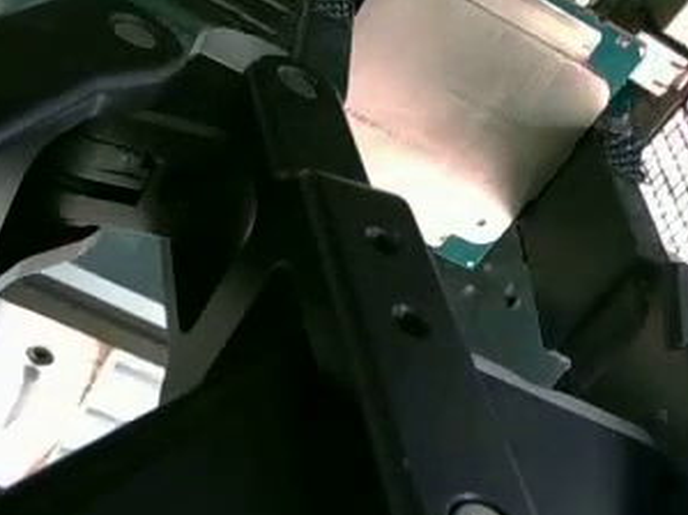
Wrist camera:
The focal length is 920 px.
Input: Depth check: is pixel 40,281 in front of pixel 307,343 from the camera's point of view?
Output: no
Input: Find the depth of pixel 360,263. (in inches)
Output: 3.2 inches
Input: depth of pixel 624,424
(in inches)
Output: 3.7 inches
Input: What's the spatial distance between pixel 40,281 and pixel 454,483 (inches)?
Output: 6.9 inches
